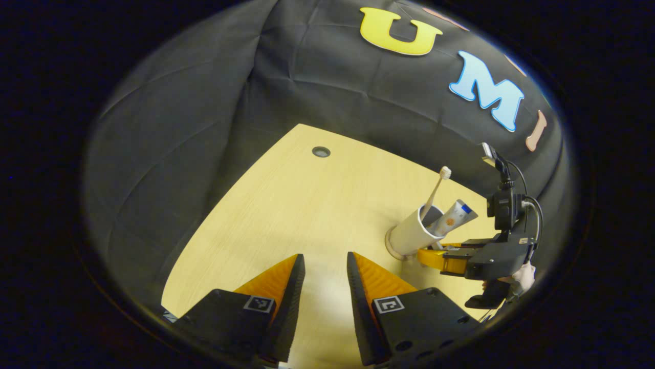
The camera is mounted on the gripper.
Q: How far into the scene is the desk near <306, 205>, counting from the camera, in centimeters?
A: ~35 centimeters
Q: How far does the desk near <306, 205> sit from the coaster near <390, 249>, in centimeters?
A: ~22 centimeters
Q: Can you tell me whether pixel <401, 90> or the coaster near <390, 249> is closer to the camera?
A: the coaster near <390, 249>
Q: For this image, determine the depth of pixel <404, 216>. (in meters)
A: ~0.38 meters
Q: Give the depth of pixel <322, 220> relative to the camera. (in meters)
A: ~0.33 meters
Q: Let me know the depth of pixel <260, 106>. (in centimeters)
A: ~76 centimeters
